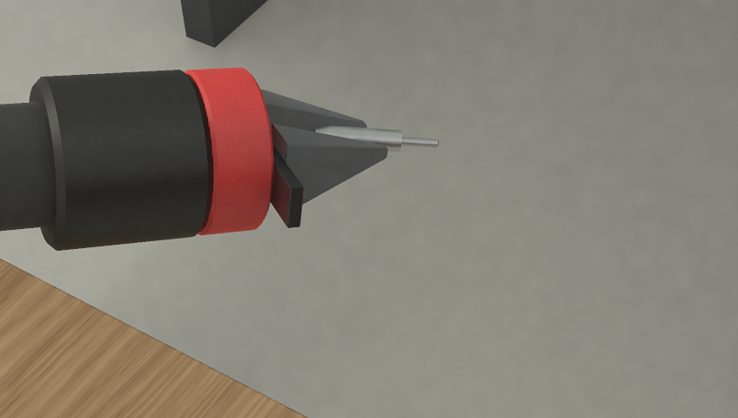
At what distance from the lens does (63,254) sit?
7.511ft

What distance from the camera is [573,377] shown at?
2073 millimetres

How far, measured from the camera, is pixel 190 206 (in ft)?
1.744

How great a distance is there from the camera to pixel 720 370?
2.076m

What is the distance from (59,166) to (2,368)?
46.0cm

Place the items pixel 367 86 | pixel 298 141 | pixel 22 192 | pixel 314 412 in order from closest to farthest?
pixel 22 192 → pixel 298 141 → pixel 314 412 → pixel 367 86

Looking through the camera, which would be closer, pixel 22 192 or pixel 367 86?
pixel 22 192

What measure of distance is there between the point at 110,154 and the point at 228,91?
2.33 inches

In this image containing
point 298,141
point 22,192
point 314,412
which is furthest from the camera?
point 314,412

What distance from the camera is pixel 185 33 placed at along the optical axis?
2710mm

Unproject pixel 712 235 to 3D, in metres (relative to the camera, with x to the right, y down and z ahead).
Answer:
(0.611, 0.047, 2.284)

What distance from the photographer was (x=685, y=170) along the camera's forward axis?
2402mm

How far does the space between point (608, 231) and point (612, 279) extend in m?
0.114

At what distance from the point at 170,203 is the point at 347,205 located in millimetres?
1831

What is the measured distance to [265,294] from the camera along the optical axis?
87.09 inches

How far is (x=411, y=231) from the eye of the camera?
2.309 meters

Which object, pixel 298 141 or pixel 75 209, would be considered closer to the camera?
pixel 75 209

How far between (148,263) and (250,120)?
1.772 meters

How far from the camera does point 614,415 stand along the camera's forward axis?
6.624ft

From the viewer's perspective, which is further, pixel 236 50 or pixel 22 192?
pixel 236 50

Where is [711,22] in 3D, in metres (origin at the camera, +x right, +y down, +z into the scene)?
(0.724, -0.395, 2.714)

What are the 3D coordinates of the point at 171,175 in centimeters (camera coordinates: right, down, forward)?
(-8.0, -1.4, 52.2)

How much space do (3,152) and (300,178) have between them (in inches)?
4.89
